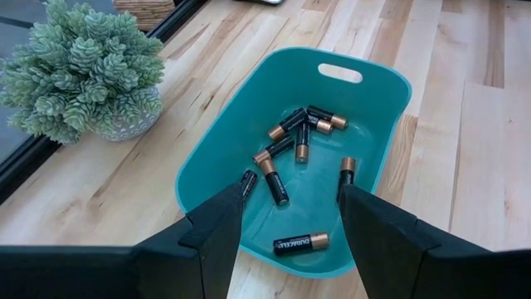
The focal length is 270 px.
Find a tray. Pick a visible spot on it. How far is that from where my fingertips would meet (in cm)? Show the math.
Where the fingertips would meet: at (293, 199), depth ≈ 11.0 cm
Tray: at (248, 132), depth ≈ 28.5 cm
Ahead = object depth - fingertip depth = 28.5 - 11.0 = 17.5 cm
Right of the fingertips ≈ -3.1 cm
Down from the fingertips ≈ -4.0 cm
Total distance = sqrt(ahead^2 + right^2 + down^2) = sqrt(17.5^2 + (-3.1)^2 + (-4.0)^2) = 18.2 cm
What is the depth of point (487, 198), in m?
0.257
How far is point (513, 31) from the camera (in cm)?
38.6
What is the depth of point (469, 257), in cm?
4.8
